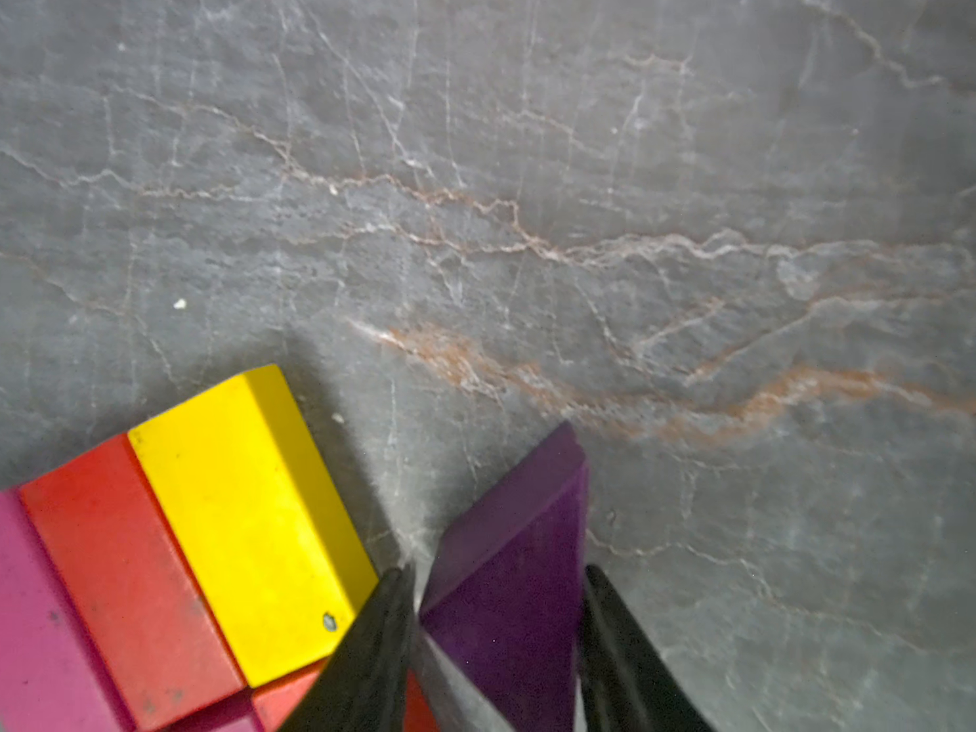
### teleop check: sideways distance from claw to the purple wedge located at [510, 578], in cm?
right by 0.3

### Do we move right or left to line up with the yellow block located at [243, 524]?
left

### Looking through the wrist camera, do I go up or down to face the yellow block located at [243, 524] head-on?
up

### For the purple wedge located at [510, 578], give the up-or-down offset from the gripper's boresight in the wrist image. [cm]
up by 1.4

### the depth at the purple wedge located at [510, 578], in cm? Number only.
8.1

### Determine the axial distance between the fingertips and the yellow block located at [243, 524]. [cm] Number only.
0.6

